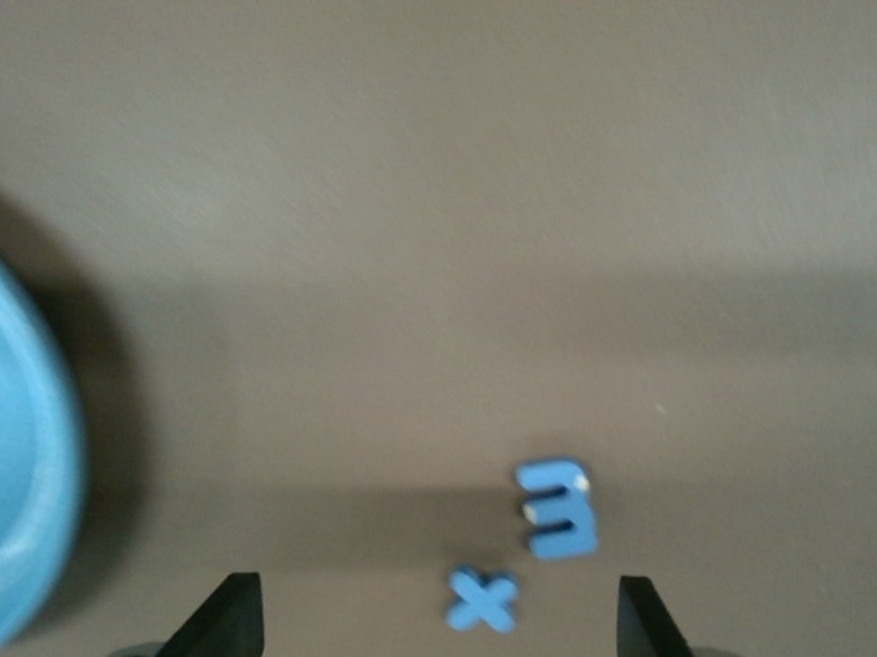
(1) For the fingertips to meet the blue plate located at column 14, row 468, what sideways, vertical and forward/back shift is required?
1) 0.163 m to the right, 0.024 m up, 0.061 m forward
2) 0.163 m to the left, 0.024 m up, 0.061 m forward
3) 0.163 m to the right, 0.024 m down, 0.061 m forward
4) 0.163 m to the left, 0.024 m down, 0.061 m forward
Solution: 2
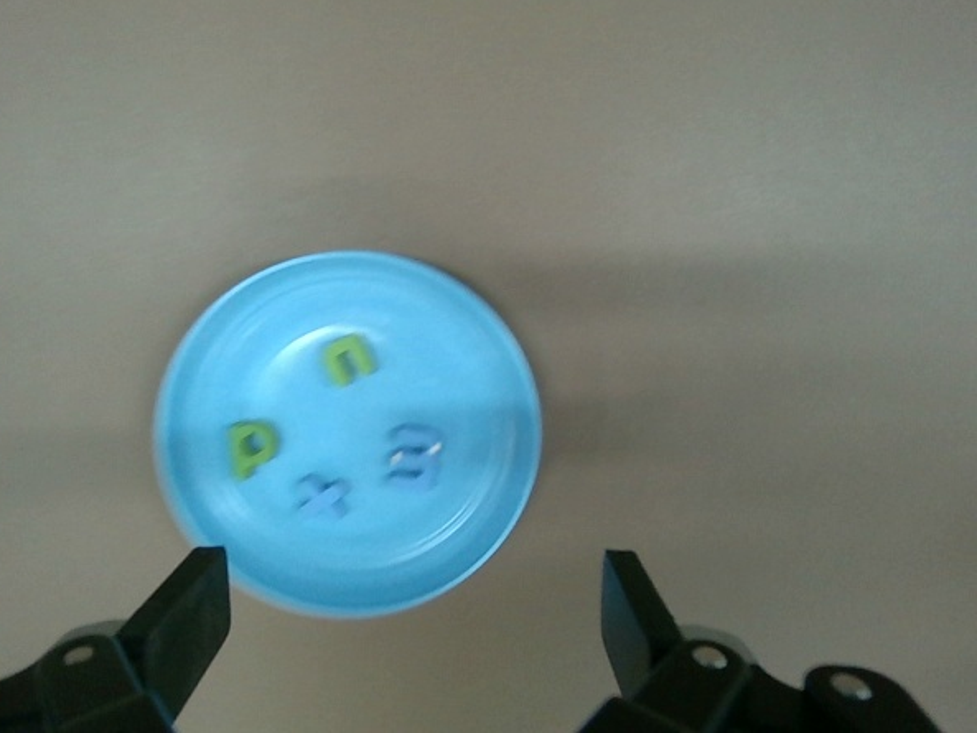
(2) For the fingertips to meet the blue plate located at column 252, row 320, what sideways, vertical and forward/back shift is required?
1) 0.097 m to the right, 0.060 m down, 0.179 m forward
2) 0.097 m to the left, 0.060 m up, 0.179 m forward
3) 0.097 m to the left, 0.060 m down, 0.179 m forward
4) 0.097 m to the right, 0.060 m up, 0.179 m forward
Solution: 2
